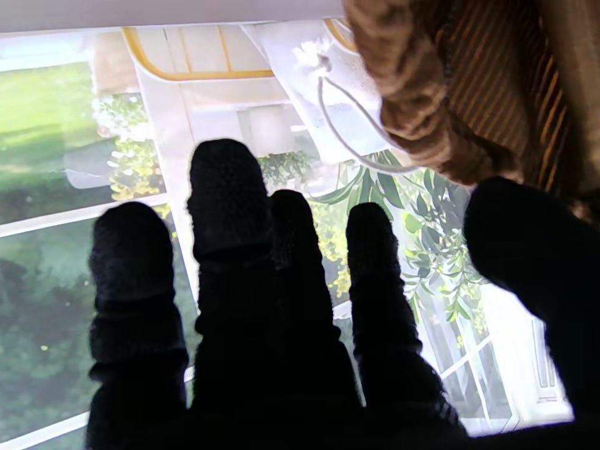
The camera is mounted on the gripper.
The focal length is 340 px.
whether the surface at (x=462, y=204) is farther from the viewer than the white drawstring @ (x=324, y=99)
Yes.

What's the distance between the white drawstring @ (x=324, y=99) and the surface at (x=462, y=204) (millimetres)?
They're about 335 mm apart.

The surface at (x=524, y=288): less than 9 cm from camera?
Yes.

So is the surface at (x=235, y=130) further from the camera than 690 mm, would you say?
No.

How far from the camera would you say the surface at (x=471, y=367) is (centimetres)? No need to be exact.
Around 66 cm.

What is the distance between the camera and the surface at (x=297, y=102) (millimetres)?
About 495 mm.

